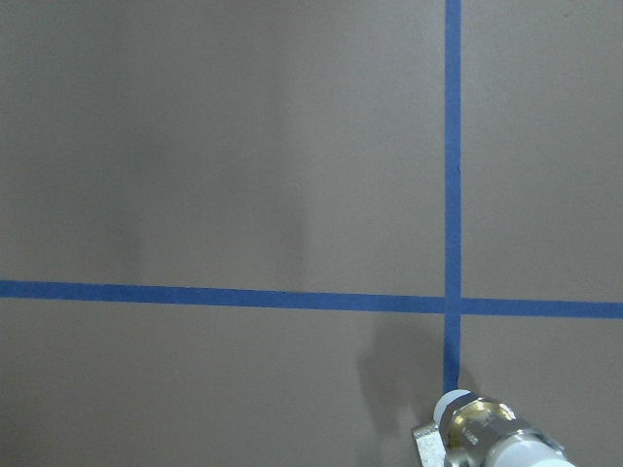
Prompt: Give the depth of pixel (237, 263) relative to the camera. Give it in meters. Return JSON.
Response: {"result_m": 0.272}

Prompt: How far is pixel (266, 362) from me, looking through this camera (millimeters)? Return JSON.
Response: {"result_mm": 270}

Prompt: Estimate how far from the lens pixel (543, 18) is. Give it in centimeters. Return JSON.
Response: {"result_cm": 28.9}

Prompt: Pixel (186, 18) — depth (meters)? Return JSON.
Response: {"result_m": 0.276}

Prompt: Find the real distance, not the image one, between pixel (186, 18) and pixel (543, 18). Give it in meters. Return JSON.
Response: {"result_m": 0.226}

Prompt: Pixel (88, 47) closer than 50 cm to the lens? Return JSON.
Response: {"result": true}

